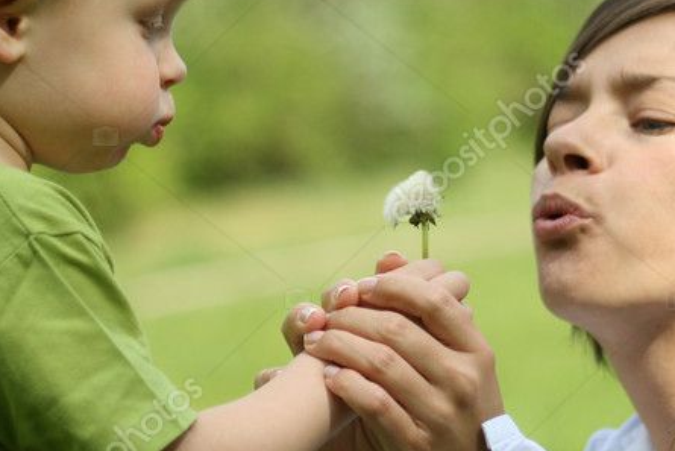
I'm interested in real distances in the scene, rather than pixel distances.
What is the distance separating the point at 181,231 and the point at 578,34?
40.3ft

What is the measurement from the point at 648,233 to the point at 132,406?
1.04m

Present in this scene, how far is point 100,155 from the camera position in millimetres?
2360

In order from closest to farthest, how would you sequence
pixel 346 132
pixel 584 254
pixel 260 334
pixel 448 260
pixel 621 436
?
1. pixel 584 254
2. pixel 621 436
3. pixel 260 334
4. pixel 448 260
5. pixel 346 132

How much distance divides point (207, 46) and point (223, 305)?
3.63 m

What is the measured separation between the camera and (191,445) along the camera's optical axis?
6.93 feet

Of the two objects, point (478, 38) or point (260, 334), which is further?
point (478, 38)

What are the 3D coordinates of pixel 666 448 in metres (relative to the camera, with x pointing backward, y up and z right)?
(-2.96, -0.39, 0.57)

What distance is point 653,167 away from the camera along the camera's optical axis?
9.10 ft

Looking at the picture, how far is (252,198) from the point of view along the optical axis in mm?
16264

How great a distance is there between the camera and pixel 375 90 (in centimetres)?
1724

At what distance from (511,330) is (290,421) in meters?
8.91

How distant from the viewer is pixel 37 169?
953 centimetres

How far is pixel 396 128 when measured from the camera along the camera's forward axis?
1739cm

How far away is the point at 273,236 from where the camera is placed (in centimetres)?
1537

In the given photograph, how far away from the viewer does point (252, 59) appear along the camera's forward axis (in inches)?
626

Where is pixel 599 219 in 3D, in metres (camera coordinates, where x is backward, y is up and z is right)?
(-2.75, 0.01, 0.42)

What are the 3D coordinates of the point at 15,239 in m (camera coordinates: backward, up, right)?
(-2.09, -0.02, -0.39)

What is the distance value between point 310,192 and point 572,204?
13.8 m

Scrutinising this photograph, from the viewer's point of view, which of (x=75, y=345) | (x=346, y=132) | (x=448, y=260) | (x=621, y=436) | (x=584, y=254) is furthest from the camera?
(x=346, y=132)

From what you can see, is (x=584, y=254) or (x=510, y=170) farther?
(x=510, y=170)

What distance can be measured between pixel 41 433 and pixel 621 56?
1310 mm

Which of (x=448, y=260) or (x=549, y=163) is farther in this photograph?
(x=448, y=260)
